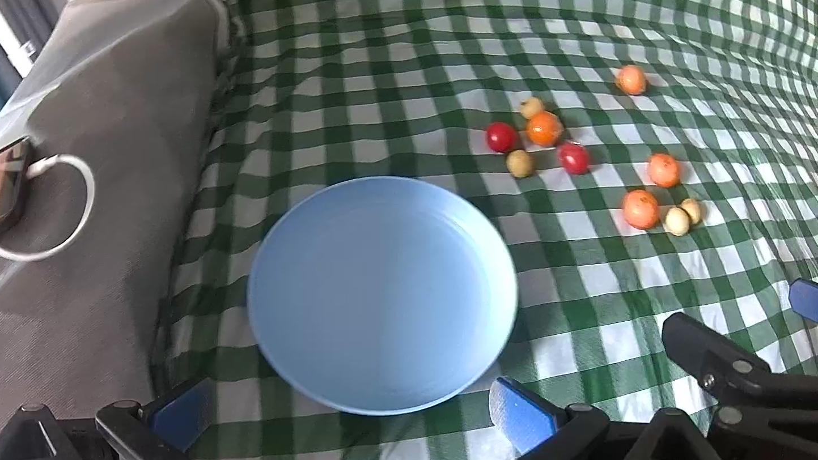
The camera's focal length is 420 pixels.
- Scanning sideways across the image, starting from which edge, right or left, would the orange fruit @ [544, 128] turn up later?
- left
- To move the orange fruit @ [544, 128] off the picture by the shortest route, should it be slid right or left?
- right
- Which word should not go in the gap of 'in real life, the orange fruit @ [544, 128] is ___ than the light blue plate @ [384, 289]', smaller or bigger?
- bigger
